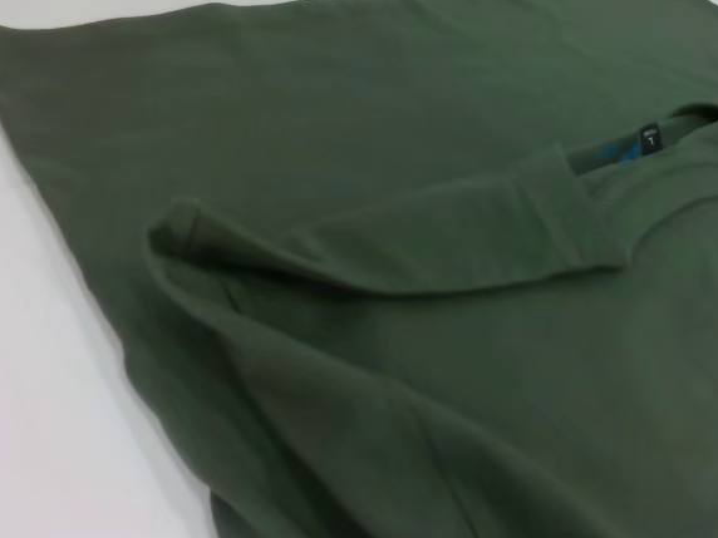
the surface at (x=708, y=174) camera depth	0.394 meters.
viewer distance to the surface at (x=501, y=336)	0.293 meters.
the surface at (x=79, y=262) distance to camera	0.288 meters.
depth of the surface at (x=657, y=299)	0.323 meters.
